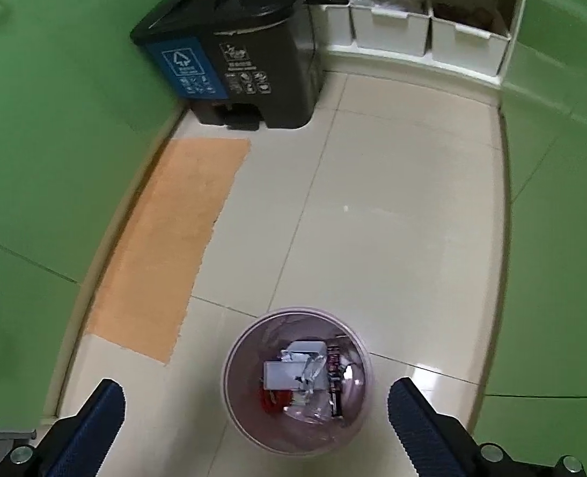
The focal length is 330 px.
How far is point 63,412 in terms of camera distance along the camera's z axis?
0.638 m

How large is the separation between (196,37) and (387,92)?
54.3 centimetres

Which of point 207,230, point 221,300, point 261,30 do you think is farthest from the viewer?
point 207,230

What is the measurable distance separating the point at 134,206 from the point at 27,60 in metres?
0.523

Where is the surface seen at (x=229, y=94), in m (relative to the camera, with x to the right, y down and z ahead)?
(-0.154, -0.380, 0.784)

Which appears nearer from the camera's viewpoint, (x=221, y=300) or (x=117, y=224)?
(x=221, y=300)

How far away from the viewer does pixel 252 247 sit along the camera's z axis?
2.400 ft

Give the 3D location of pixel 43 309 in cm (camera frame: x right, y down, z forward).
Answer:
(-57.9, 14.3, 58.7)

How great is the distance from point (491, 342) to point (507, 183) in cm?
38.1

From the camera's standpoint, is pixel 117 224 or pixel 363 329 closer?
pixel 363 329

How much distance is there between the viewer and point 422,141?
0.777 metres

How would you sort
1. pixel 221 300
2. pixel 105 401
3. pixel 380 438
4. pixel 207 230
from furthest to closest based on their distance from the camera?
pixel 207 230
pixel 221 300
pixel 380 438
pixel 105 401

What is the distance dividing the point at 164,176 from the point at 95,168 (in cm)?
22.1

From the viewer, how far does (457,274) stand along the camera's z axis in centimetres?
62.8

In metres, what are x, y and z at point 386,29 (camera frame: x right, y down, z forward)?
(0.268, -0.585, 0.750)

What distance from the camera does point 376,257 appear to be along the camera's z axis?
2.206 ft

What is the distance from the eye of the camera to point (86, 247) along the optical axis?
705mm

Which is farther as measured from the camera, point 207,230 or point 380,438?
point 207,230

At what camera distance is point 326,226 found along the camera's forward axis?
72.2cm

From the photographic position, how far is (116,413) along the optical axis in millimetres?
88

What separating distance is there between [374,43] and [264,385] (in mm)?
925

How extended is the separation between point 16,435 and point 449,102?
4.936ft

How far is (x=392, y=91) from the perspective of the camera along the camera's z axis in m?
0.868
